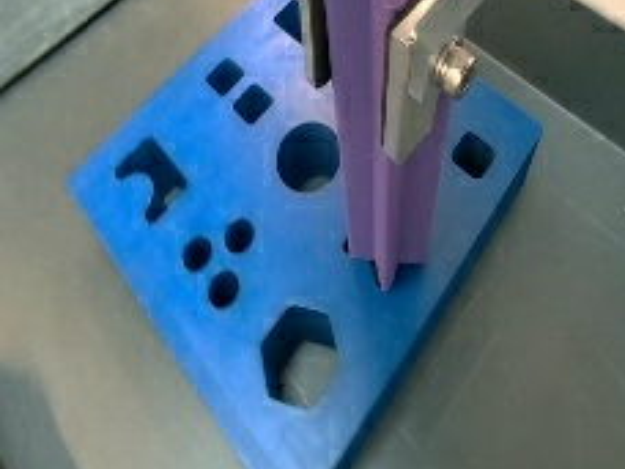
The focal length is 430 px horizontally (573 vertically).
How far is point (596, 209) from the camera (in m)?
0.300
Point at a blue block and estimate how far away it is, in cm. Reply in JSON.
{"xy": [212, 204], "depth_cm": 27.1}
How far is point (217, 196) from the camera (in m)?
0.273
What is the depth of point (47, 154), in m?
0.367
